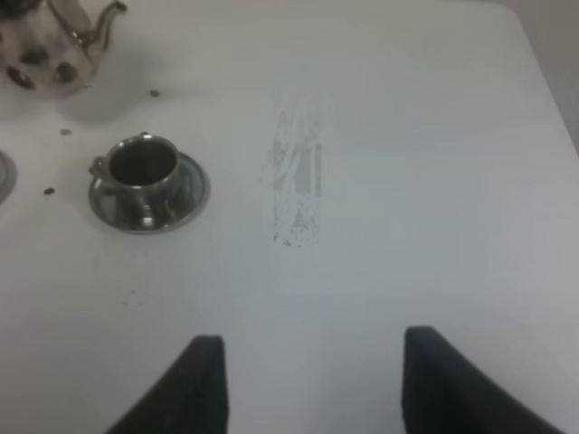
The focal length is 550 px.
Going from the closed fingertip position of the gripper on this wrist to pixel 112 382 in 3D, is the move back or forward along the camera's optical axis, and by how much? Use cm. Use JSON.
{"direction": "back", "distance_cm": 1.8}

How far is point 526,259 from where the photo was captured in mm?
461

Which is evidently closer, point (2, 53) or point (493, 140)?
point (2, 53)

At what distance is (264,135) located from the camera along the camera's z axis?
533 mm

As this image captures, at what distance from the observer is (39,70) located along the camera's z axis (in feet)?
1.41

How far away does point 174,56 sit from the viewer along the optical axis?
601 mm

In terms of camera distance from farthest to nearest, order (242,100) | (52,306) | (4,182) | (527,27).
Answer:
(527,27), (242,100), (4,182), (52,306)

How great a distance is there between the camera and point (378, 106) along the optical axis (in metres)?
0.57

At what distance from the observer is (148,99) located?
21.85 inches

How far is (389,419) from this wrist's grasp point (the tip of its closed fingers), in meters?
0.28

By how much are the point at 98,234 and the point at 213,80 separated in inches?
8.54

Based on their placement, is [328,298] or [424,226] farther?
[424,226]

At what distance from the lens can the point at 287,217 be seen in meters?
0.47

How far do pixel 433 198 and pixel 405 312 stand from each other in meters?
0.12

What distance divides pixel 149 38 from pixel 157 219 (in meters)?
0.27

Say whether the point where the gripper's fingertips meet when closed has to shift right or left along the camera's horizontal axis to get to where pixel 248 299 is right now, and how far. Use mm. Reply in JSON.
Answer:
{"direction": "left", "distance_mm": 35}

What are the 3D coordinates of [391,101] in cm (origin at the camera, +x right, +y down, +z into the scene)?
(10.4, -12.1, 57.5)

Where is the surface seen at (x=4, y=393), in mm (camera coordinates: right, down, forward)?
(-190, 116, 367)

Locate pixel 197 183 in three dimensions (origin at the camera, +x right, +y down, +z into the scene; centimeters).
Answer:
(-8.2, -3.0, 48.0)

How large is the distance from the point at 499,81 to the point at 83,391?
60.4cm

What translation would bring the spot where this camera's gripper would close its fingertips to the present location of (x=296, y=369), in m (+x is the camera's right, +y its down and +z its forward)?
(0.001, 0.077, 0.269)

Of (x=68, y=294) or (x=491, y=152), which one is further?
(x=491, y=152)

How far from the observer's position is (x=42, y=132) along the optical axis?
518 mm

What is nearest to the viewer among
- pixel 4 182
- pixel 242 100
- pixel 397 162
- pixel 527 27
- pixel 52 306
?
pixel 52 306

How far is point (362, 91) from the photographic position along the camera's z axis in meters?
0.58

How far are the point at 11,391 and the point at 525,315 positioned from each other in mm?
372
